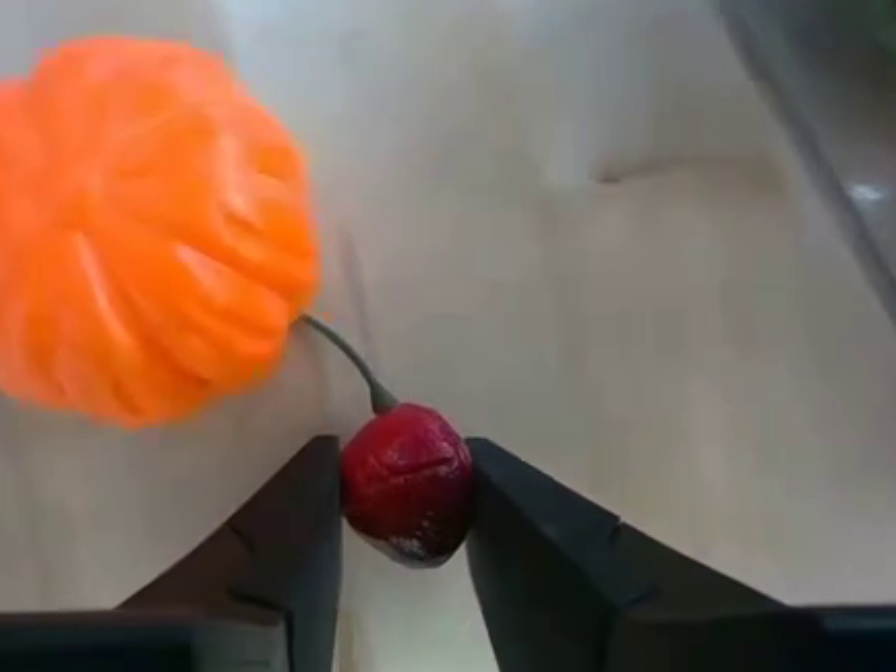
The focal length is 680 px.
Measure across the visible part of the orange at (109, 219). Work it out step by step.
True size ~ 4.9 cm
Edges: (24, 77), (217, 398)
Size in the image = sqrt((217 - 24)**2 + (398 - 77)**2) = 375 px
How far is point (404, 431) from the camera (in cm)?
9.6
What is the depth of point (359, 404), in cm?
11.3
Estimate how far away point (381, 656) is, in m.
0.111
